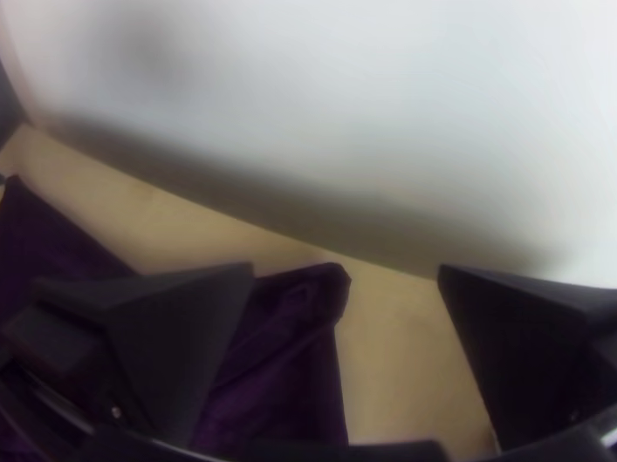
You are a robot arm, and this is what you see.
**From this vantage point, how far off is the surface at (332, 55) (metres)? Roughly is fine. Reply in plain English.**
The distance from the camera to the surface at (332, 55) is 0.22 m.

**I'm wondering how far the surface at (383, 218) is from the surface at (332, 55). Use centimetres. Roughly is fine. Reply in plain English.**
The distance of the surface at (332, 55) from the surface at (383, 218) is about 22 cm.

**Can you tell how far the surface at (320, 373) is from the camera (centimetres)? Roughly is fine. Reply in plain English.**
From where the picture was taken, the surface at (320, 373) is about 20 cm away.

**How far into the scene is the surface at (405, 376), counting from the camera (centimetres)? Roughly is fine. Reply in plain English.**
The range from the camera to the surface at (405, 376) is 19 cm.

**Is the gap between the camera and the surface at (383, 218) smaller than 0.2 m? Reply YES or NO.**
NO

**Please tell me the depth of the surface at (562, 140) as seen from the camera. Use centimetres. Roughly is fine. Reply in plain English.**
The estimated depth of the surface at (562, 140) from the camera is 18 cm.

